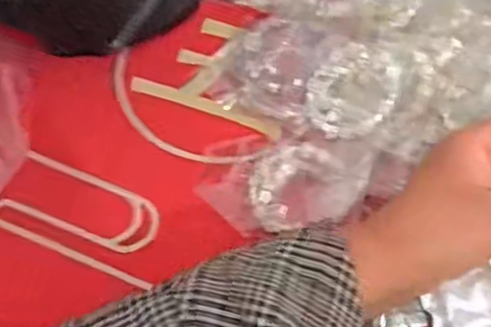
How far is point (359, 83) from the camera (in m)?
0.384
